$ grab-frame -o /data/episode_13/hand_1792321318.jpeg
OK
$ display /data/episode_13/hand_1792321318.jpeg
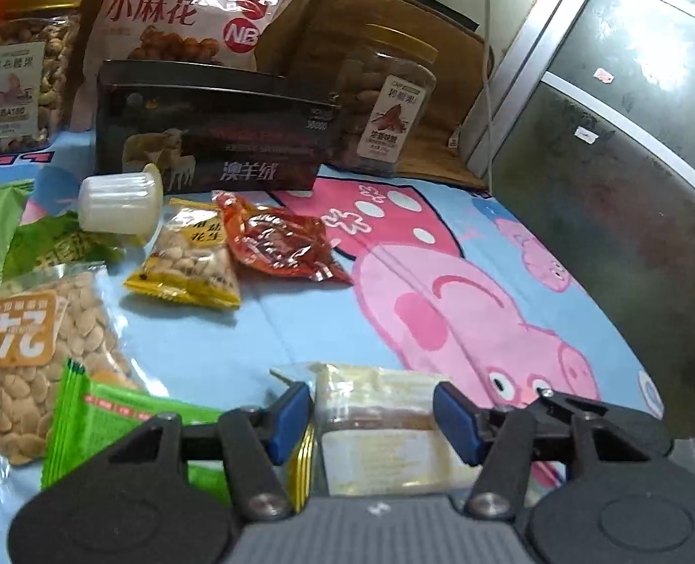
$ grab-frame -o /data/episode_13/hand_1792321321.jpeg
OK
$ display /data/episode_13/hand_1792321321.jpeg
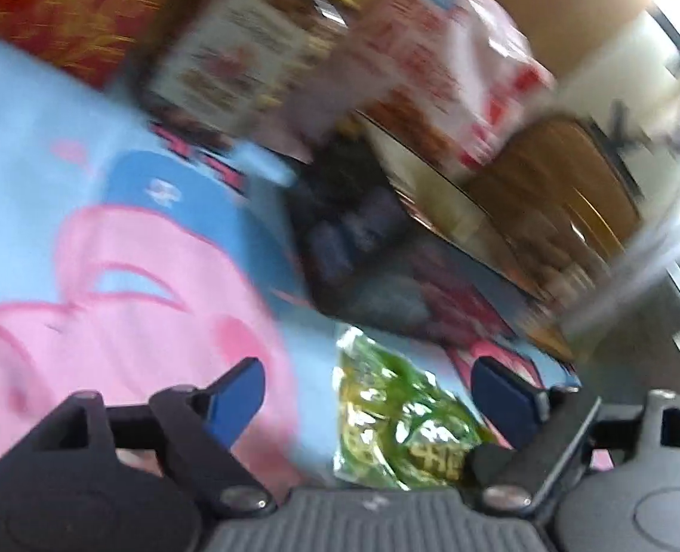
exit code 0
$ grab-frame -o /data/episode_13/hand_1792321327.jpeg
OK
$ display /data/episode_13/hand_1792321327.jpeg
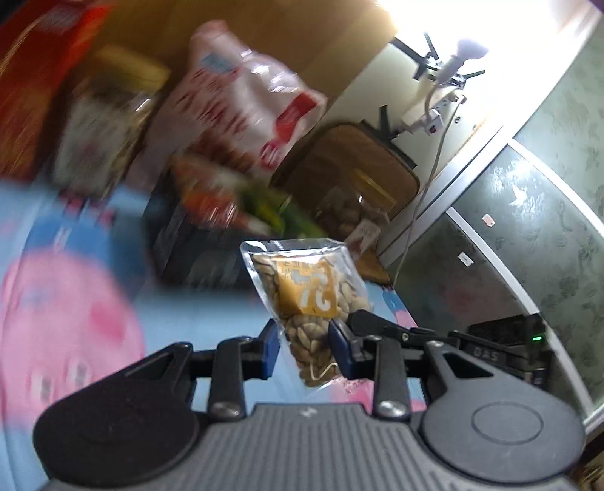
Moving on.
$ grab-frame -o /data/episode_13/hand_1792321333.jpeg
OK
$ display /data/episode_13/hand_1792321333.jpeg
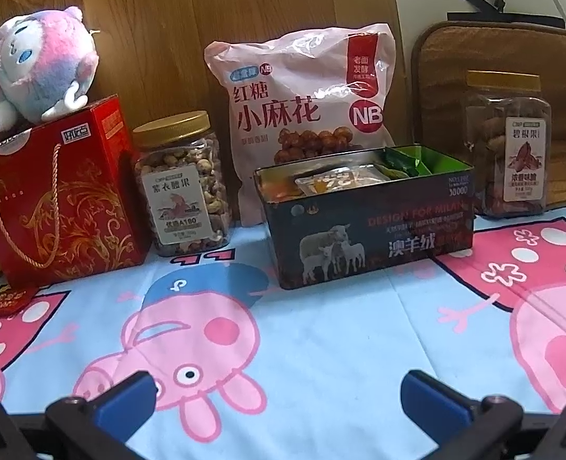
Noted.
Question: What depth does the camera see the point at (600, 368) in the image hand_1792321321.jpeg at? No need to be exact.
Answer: Looks like 68 centimetres.

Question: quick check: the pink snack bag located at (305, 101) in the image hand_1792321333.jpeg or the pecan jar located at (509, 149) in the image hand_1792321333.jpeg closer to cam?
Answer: It looks like the pecan jar is nearer.

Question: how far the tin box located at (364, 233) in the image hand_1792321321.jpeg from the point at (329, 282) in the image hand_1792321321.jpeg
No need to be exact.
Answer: The distance is about 4 centimetres.

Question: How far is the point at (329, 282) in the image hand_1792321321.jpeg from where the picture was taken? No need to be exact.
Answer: Roughly 26 centimetres.

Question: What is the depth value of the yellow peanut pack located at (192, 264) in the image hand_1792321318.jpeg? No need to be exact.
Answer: Looks like 19 centimetres.

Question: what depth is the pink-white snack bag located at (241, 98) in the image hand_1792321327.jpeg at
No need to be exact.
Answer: Looks like 30 centimetres.

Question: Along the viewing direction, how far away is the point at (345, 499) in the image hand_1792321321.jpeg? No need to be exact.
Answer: Roughly 6 centimetres.

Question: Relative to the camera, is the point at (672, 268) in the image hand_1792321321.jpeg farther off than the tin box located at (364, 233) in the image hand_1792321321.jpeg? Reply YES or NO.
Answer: YES.

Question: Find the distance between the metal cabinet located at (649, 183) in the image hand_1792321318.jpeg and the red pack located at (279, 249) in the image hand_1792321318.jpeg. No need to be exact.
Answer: About 55 centimetres.

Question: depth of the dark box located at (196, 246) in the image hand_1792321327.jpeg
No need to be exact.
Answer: The camera is 22 centimetres from the dark box located at (196, 246) in the image hand_1792321327.jpeg.

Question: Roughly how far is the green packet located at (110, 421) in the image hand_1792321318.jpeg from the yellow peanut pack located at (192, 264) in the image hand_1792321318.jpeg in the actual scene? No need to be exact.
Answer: The distance is about 10 centimetres.

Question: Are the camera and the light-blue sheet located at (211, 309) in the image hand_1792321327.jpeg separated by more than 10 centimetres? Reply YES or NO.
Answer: YES.

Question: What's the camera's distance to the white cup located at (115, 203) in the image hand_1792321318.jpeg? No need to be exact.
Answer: I'd estimate 18 centimetres.

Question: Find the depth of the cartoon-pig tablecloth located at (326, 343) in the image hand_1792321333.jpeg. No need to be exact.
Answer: 28 centimetres from the camera.

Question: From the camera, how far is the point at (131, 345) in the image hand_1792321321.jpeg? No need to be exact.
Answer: It's 16 centimetres away.

